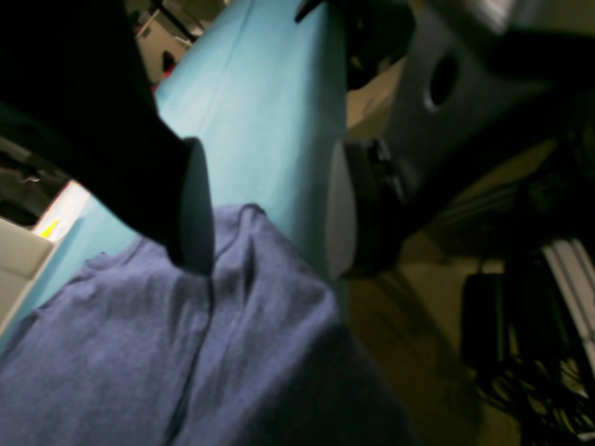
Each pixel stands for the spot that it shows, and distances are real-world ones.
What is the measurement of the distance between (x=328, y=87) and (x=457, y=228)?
81.8cm

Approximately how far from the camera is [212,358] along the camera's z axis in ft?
0.494

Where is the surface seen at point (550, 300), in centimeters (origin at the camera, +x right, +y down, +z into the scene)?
(48.5, 14.9, 68.9)

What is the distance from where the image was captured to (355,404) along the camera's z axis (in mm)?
113

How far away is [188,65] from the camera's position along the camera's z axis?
74.6 centimetres

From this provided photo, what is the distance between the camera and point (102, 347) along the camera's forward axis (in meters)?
0.234

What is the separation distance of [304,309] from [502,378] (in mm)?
720

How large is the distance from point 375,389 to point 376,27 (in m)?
0.368

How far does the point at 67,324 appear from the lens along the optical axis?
311mm

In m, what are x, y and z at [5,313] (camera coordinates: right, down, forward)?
(-0.566, 0.175, 0.600)

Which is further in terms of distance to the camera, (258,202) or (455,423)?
(455,423)

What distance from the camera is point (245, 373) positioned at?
0.133 metres

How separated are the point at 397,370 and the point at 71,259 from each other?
0.772 metres

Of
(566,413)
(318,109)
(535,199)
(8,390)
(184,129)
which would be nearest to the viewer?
(318,109)

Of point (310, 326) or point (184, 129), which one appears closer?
point (310, 326)

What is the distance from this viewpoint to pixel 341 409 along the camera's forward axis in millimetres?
113

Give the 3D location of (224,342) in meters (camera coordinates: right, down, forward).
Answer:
(-0.035, 0.057, 0.152)

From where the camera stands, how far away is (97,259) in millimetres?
375

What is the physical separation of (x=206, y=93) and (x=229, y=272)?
0.391 meters

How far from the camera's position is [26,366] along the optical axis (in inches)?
13.27

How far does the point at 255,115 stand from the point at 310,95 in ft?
0.233

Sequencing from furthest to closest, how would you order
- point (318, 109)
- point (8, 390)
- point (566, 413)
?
point (566, 413)
point (8, 390)
point (318, 109)

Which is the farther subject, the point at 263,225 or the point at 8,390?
the point at 8,390
